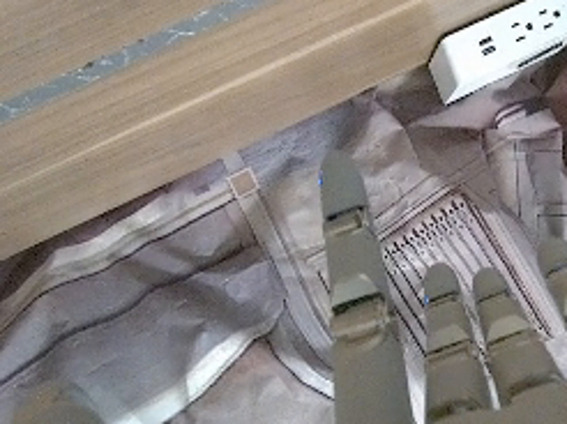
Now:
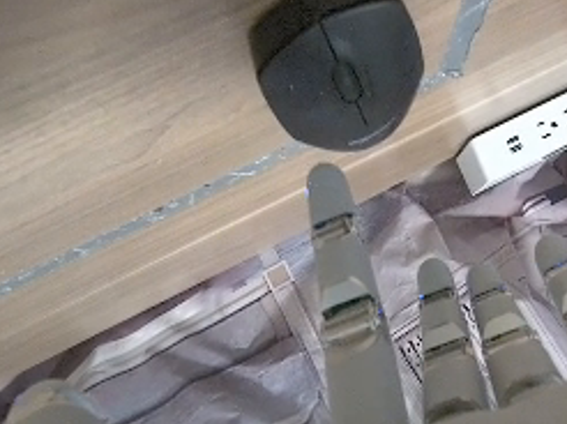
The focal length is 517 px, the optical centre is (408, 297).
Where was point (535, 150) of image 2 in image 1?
[509, 55]
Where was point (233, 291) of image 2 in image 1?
[196, 196]
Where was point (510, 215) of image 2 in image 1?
[484, 127]
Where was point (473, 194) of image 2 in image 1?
[446, 103]
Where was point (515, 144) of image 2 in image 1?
[488, 45]
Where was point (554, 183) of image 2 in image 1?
[530, 95]
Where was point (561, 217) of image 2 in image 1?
[535, 132]
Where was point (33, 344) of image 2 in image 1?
out of view
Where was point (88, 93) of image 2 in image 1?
out of view
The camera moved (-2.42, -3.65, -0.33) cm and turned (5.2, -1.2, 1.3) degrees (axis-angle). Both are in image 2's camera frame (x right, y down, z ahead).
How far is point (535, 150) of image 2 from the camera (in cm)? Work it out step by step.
In image 1: (509, 55)
Lens distortion: small, but non-square pixels can throw off triangulation
Depth by eye ≈ 51.1 cm
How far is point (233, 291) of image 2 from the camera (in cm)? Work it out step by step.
In image 1: (196, 196)
Lens distortion: small, but non-square pixels can throw off triangulation
Depth by eye ≈ 56.1 cm
